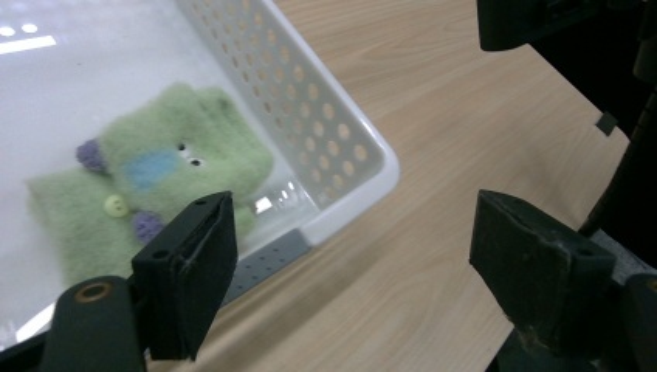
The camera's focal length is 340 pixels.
Can you tell if the toy at x=157, y=177 is closer to the camera than the spot at x=405, y=316? Don't guess: give "unknown" if it isn't shown.

Yes

Depth estimate for the basket wall at x=326, y=130, please. Report lengths in mm. Leave out the unit. Don't guess: give "unknown" if it isn't shown.

197

What's farther from the viewpoint: the spot at x=349, y=41 or the spot at x=496, y=19?

spot at x=349, y=41

